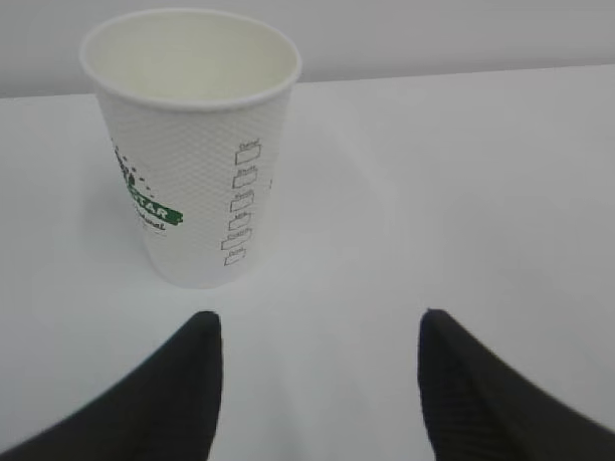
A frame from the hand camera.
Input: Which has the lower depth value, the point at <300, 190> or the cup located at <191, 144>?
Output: Between the point at <300, 190> and the cup located at <191, 144>, the one more in the foreground is the cup located at <191, 144>.
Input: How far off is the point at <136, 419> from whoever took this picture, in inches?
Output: The point at <136, 419> has a depth from the camera of 2.9 inches.
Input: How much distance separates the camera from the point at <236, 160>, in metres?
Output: Seen from the camera, the point at <236, 160> lies at a depth of 0.193 metres.
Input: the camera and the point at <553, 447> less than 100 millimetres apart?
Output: Yep.
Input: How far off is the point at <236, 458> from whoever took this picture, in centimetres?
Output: The point at <236, 458> appears at a camera distance of 19.5 centimetres.
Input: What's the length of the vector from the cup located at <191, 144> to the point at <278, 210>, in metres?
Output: The cup located at <191, 144> and the point at <278, 210> are 0.129 metres apart.
